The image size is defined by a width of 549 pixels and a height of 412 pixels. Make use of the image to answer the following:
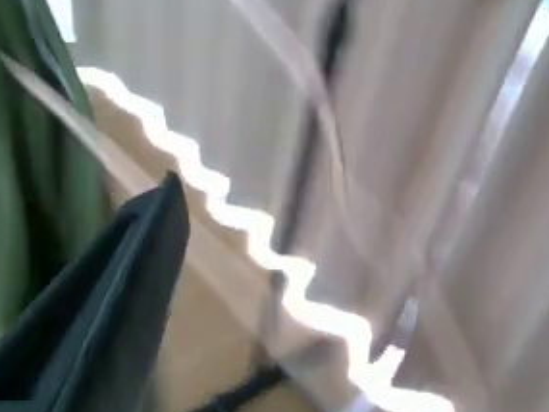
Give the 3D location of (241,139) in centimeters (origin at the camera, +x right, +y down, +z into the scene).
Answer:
(-5.9, -13.7, 134.2)

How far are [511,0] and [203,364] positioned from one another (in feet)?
2.841

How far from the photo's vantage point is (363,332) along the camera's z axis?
131.0cm

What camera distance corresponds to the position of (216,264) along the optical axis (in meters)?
1.417

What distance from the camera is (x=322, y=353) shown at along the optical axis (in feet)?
4.196

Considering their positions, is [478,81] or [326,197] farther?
[326,197]

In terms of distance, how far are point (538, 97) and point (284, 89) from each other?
512 mm

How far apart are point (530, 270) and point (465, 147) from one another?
214mm

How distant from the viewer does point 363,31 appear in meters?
0.948

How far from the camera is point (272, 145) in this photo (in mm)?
1280

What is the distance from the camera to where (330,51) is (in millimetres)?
1002

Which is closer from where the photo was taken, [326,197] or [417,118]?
[417,118]

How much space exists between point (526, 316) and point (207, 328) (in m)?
0.644

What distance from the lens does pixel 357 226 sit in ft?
3.864

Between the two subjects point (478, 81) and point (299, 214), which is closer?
point (478, 81)

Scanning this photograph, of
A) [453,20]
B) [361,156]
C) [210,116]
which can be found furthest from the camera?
[210,116]

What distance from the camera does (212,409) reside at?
46.67 inches

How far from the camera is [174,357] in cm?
126.8

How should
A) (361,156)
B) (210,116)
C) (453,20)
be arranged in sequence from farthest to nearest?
(210,116) > (361,156) > (453,20)

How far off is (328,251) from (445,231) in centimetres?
32.5

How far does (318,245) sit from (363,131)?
1.069 feet

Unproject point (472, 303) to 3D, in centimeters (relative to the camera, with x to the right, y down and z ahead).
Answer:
(34.3, 16.7, 103.7)

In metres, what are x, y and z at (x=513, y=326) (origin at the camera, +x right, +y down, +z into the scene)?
(0.397, 0.199, 0.988)
